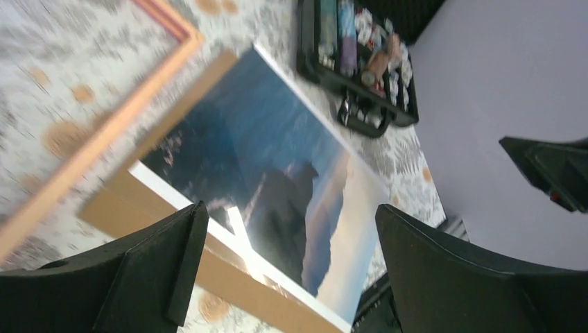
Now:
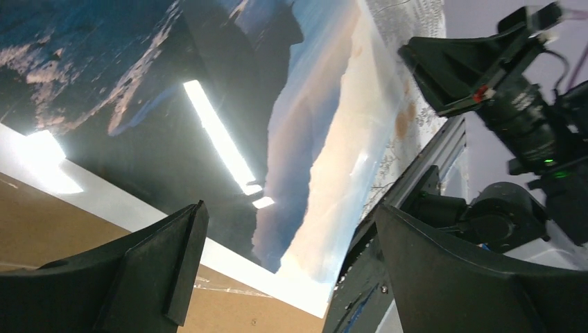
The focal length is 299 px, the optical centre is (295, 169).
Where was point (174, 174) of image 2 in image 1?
[266, 239]
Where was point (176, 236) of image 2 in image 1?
on the gripper
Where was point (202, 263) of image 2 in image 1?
[278, 282]
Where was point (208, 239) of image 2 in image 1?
[280, 271]
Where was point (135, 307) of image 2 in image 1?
on the gripper
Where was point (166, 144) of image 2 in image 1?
[263, 226]
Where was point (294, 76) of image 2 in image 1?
[315, 193]
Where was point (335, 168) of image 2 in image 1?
[345, 240]
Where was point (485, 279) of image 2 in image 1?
on the gripper
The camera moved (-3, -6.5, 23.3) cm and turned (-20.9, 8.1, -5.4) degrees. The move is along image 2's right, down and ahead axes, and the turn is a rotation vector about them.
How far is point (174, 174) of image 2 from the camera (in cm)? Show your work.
Same point in image 1: (266, 239)
Lens distortion: small
Without the rotation = (266, 239) rotated by (20.9, -8.1, 5.4) degrees = (221, 124)
Disparity in y = 124 - 174 = -50 px
Pixels from centre = 124 - 169 = -45 px
Depth = (focal length * move down - pixels from centre * move ahead) / disparity = (299 * (-6.5) - (-45) * 23.3) / (-50) = (-1943.5 - (-1048.5)) / (-50) = -895 / (-50) = 17.9 cm
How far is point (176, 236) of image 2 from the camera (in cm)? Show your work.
Same point in image 1: it moves with the camera, so can't triangulate
Depth by eye ~ 11.0 cm
